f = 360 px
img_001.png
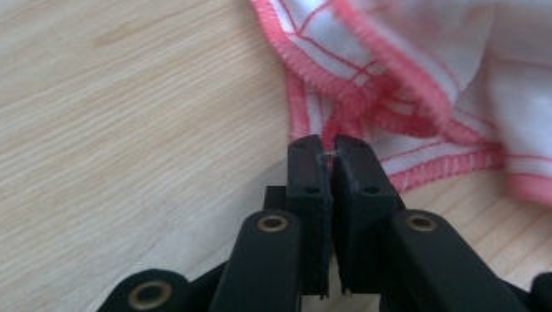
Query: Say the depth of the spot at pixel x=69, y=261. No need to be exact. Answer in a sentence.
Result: From the lens, the spot at pixel x=69, y=261 is about 11cm away.
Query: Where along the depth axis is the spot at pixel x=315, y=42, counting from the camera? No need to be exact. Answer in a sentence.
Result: Seen from the camera, the spot at pixel x=315, y=42 lies at a depth of 12cm.
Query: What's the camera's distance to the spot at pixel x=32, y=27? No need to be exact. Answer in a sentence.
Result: The camera sees the spot at pixel x=32, y=27 at a depth of 16cm.
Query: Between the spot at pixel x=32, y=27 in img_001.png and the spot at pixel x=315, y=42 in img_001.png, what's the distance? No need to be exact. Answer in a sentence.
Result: The 3D distance between the spot at pixel x=32, y=27 in img_001.png and the spot at pixel x=315, y=42 in img_001.png comes to 13cm.
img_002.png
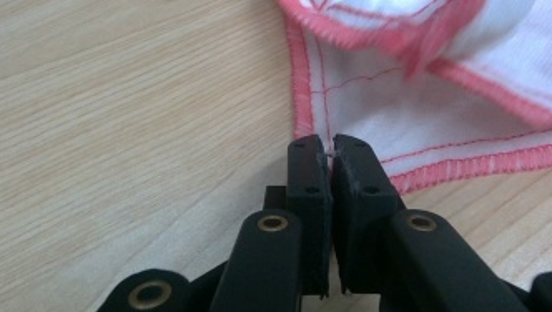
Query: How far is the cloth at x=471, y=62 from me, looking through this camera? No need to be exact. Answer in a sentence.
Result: Looking through the camera, the cloth at x=471, y=62 is about 10cm away.
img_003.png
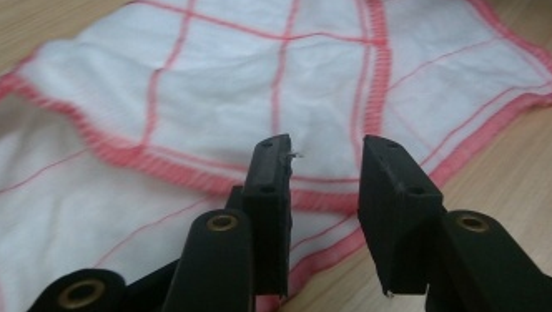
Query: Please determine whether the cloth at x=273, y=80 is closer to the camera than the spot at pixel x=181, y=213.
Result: no
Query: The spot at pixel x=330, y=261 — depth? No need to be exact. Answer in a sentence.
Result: The spot at pixel x=330, y=261 lies at roughly 13cm from the camera.
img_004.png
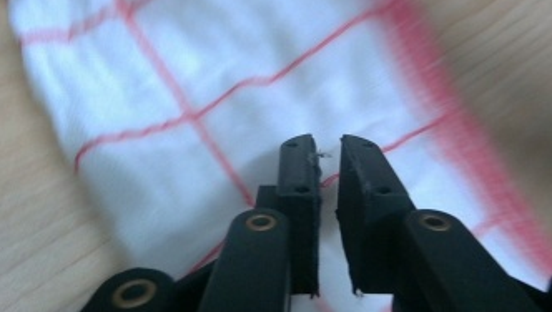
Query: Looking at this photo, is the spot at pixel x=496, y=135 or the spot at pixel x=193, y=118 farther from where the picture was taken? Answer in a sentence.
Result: Comparing how far the spot at pixel x=496, y=135 and the spot at pixel x=193, y=118 are from the camera, the farther is the spot at pixel x=496, y=135.
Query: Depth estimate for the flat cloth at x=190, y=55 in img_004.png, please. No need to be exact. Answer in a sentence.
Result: The flat cloth at x=190, y=55 in img_004.png appears at a camera distance of 15cm.
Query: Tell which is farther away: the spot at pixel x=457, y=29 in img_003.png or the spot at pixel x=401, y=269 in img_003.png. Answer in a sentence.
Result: Looking at the spot at pixel x=457, y=29 in img_003.png and the spot at pixel x=401, y=269 in img_003.png, the one further back is the spot at pixel x=457, y=29 in img_003.png.
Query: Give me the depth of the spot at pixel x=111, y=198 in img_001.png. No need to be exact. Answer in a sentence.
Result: The range from the camera to the spot at pixel x=111, y=198 in img_001.png is 12cm.
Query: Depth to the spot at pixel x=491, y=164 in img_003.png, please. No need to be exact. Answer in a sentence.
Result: The z-distance from the camera to the spot at pixel x=491, y=164 in img_003.png is 15cm.
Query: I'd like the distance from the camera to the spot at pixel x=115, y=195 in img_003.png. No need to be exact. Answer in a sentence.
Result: The spot at pixel x=115, y=195 in img_003.png sits 14cm from the camera.
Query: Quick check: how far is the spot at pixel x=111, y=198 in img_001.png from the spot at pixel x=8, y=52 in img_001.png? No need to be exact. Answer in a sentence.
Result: Between the spot at pixel x=111, y=198 in img_001.png and the spot at pixel x=8, y=52 in img_001.png, the distance is 9cm.
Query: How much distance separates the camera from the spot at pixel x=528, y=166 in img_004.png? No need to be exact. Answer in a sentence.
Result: The z-distance from the camera to the spot at pixel x=528, y=166 in img_004.png is 16cm.
